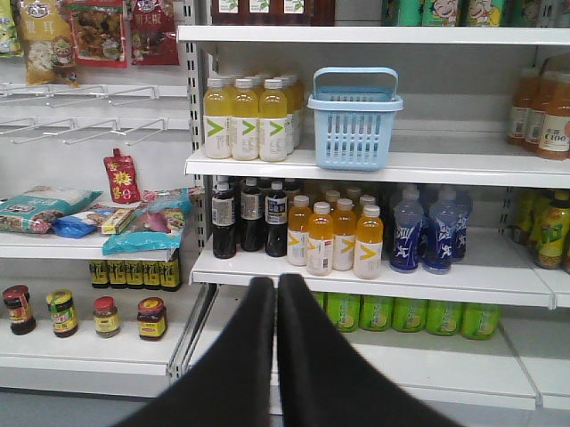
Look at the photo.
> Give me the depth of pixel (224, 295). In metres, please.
around 1.463 m
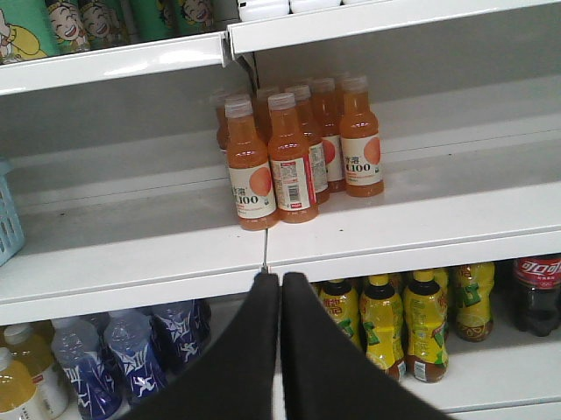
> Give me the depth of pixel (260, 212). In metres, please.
around 0.667 m
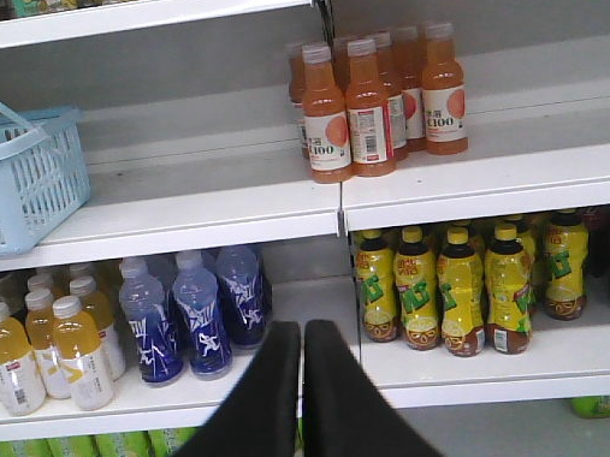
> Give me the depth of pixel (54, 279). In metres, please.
around 1.023 m
